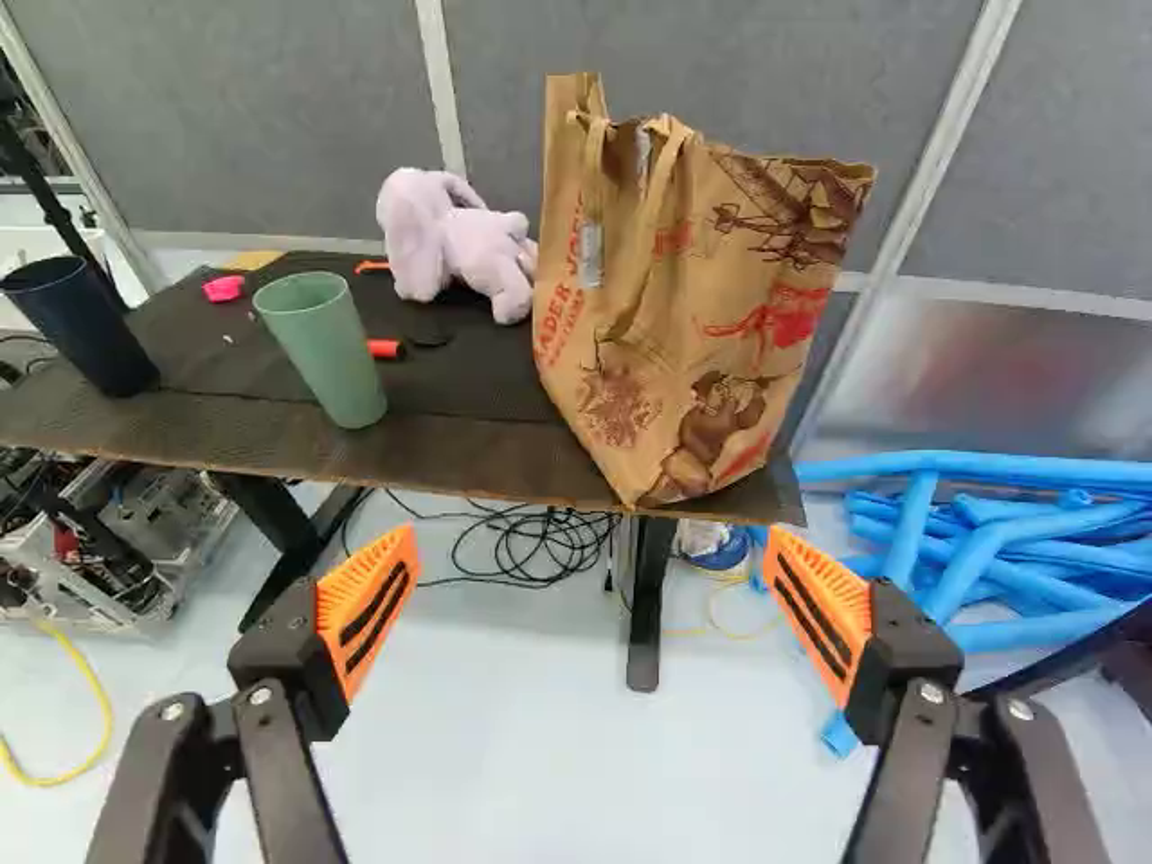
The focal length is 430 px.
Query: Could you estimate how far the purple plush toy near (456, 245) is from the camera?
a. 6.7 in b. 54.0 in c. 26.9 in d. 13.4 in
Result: c
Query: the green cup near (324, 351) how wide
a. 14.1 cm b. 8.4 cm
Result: b
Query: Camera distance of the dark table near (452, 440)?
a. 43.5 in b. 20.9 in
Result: b
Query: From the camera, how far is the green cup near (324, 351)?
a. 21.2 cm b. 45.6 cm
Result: b
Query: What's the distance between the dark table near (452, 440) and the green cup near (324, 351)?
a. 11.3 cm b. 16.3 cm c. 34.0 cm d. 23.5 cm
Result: b
